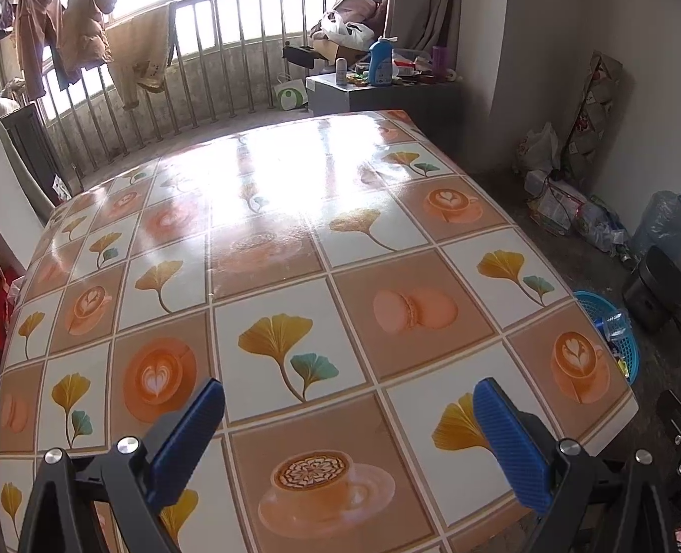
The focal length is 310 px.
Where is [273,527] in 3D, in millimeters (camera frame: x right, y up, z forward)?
(-35, -123, 111)

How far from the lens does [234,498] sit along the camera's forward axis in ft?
0.394

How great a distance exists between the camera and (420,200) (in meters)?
0.284

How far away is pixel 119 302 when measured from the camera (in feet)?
0.704

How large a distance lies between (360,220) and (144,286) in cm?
19.8

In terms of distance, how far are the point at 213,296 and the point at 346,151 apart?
0.247m

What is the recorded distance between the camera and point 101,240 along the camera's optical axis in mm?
283

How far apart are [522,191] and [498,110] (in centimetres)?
37.1

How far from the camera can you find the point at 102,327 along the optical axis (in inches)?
7.77

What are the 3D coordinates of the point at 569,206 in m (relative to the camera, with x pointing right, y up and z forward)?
(0.919, 0.301, 0.954)

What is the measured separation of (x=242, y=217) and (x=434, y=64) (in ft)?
3.719

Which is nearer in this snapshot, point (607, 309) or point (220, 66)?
point (607, 309)

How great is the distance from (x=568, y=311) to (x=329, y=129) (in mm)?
387

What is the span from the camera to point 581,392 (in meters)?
0.144

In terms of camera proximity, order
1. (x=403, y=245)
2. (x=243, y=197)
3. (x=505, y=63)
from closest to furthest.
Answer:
(x=403, y=245), (x=243, y=197), (x=505, y=63)

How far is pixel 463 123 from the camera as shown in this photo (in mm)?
1175

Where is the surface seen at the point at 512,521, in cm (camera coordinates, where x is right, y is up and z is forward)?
(9.0, -12.6, 10.1)

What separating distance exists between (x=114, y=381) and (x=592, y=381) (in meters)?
0.338

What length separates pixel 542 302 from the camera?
0.196 m

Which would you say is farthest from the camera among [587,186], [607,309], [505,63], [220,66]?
[220,66]

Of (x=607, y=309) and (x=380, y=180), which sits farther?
(x=607, y=309)

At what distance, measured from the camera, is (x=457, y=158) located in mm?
1280

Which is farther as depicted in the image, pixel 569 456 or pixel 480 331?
pixel 480 331
